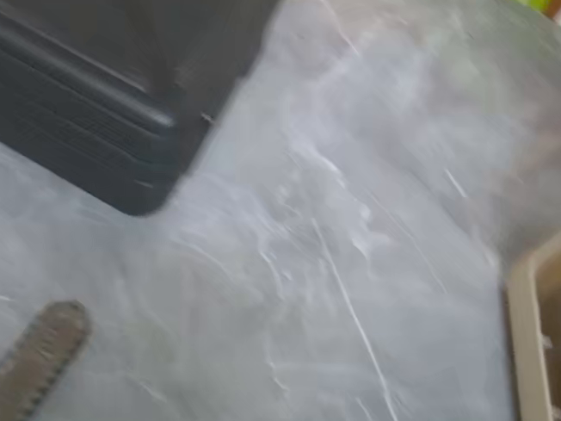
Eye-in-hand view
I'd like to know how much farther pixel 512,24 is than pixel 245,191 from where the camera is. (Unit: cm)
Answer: Something like 18.3 centimeters.
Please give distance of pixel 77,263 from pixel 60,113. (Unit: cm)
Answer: My estimate is 5.7 centimeters.
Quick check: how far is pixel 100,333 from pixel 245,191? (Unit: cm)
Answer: It comes to 9.6 centimeters.
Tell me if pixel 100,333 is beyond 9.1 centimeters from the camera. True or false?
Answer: true
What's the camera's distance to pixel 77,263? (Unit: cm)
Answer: 21.9 centimeters.
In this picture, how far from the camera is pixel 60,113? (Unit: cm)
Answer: Somewhere near 19.8 centimeters.
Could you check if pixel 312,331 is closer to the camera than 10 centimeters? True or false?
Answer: false
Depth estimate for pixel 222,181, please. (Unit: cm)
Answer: I'd say 27.1 centimeters.
